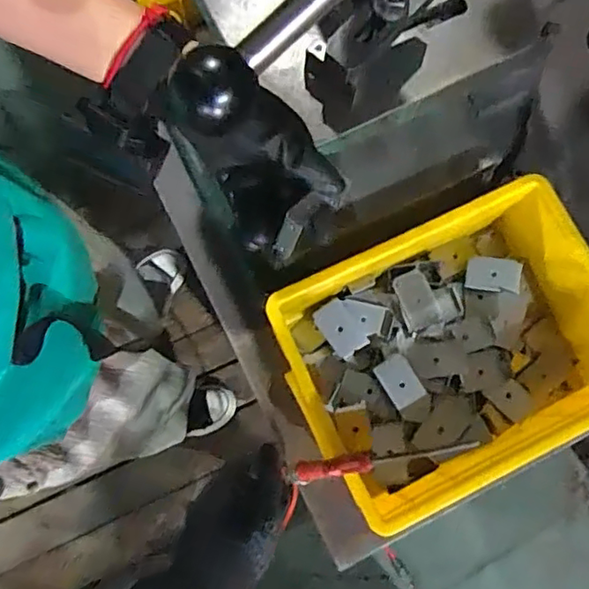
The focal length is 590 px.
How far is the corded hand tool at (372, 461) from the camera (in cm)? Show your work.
Edge pixels: (289, 481), (481, 442)
Actual size across the line of sight ≈ 17.5 cm
Size in pixels = sqrt((481 - 289)^2 + (481 - 442)^2) = 196 px
Depth = focal length * actual size / size in pixels = 590 * 17.5 / 196 = 52.7 cm
